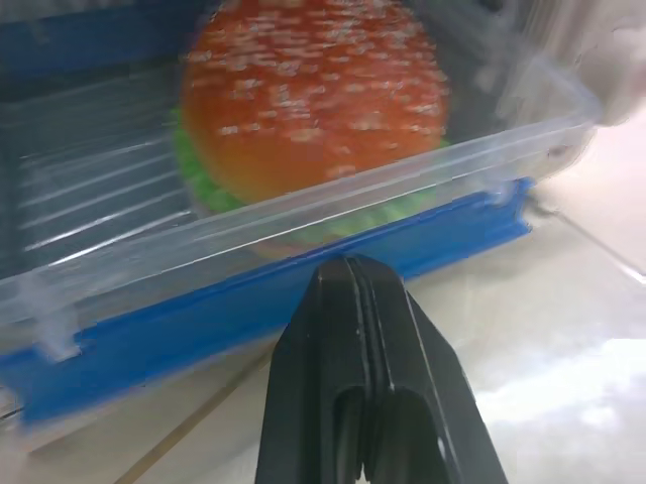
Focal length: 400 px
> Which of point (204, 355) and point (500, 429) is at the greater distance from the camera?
point (500, 429)
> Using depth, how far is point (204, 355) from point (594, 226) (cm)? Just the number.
21.2
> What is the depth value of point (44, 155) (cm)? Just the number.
20.5
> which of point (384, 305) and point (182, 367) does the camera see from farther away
point (182, 367)
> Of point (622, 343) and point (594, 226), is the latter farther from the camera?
yes
